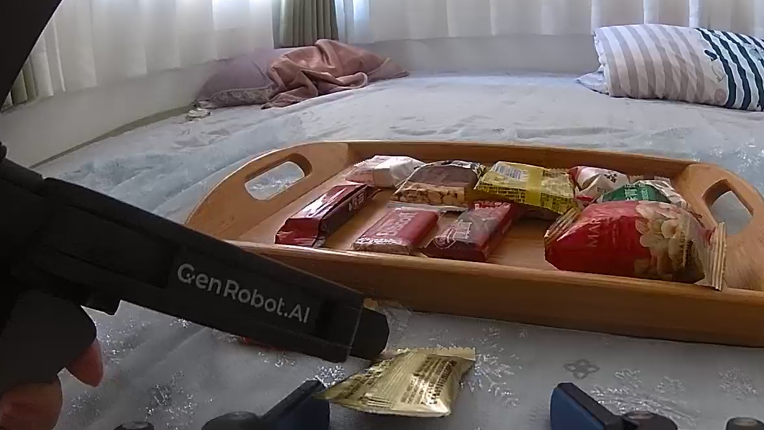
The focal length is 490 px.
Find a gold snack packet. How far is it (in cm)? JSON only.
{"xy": [535, 187], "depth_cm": 31.1}
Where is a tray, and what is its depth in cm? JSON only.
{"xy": [755, 309], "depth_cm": 17.4}
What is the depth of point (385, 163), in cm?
37.2
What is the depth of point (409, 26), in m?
1.656
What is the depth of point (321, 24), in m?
1.596
